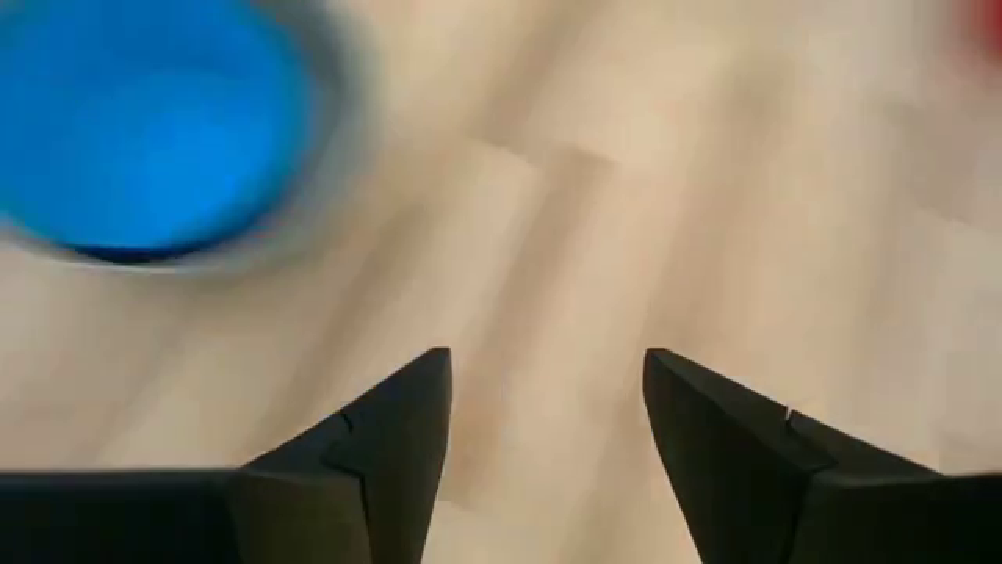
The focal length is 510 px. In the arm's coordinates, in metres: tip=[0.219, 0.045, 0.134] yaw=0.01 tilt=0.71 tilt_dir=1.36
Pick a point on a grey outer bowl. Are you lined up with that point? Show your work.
Grey outer bowl: at (329, 36)
Where the gripper would land if it went straight down: (472, 426)
Gap right in the picture: about -0.090 m
Gap up in the picture: about 0.216 m
Picture right, in the arm's axes = (cos(yaw), sin(yaw)) = (cos(0.01), sin(0.01)) = (1.000, 0.010)
Picture up, in the arm's axes = (-sin(yaw), cos(yaw)) = (-0.010, 1.000)
Move = gap right * picture right + gap up * picture up = -0.090 * (1.000, 0.010) + 0.216 * (-0.010, 1.000) = (-0.092, 0.215) m
Target = tip + move = (0.219, 0.045) + (-0.092, 0.215) = (0.127, 0.260) m
Distance to move = sqrt((-0.092)^2 + 0.215^2) = 0.234 m
Lined up (within 0.02 m)? 0.234 >= 0.02, so no
